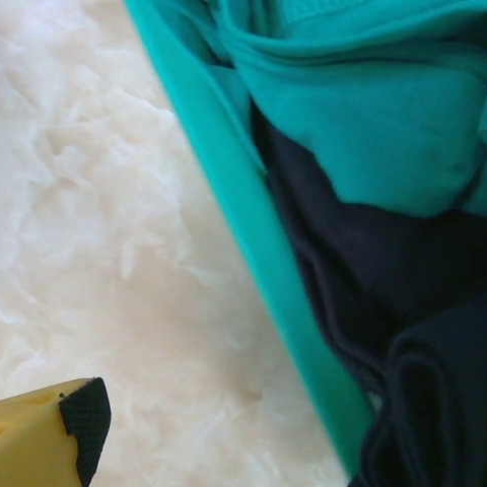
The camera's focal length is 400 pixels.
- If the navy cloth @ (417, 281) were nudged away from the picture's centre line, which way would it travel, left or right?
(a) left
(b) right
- (b)
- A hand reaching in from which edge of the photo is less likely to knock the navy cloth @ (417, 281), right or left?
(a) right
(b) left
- (b)
